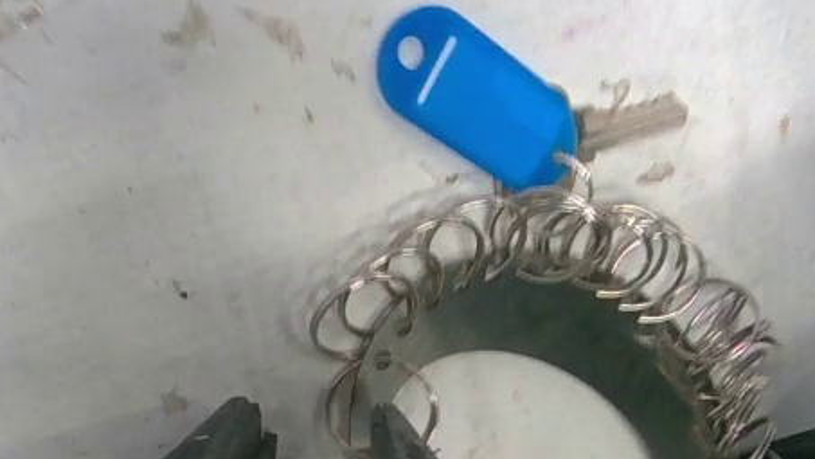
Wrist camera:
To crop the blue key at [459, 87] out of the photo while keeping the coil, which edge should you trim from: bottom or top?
Top
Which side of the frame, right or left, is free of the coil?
Left
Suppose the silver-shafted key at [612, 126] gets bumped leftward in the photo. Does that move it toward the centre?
Yes
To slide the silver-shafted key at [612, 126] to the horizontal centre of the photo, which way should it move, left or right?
Left
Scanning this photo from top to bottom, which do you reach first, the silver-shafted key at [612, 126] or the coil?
The silver-shafted key
